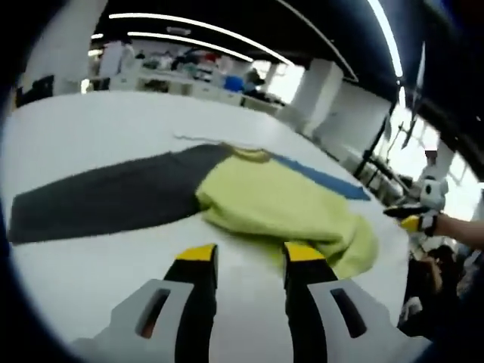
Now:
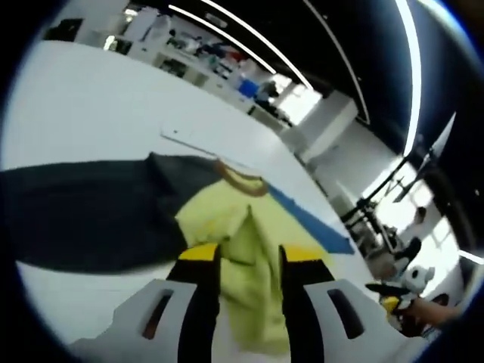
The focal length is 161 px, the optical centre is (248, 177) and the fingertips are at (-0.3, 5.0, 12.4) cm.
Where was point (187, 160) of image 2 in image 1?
[198, 149]
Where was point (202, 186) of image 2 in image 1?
[214, 164]
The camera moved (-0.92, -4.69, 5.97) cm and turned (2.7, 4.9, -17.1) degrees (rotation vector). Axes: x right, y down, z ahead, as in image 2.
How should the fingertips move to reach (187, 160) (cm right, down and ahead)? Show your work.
Same point in image 1: (198, 149)
Lens distortion: too large to triangulate
Depth ≈ 24.5 cm
Right of the camera ≈ -9.8 cm
Down from the camera ≈ -2.7 cm
Offset = (right, down, depth) - fingertips = (-9.8, -2.7, 24.5) - (-0.3, 5.0, 12.4) = (-9.5, -7.7, 12.1) cm
Between the fingers? no
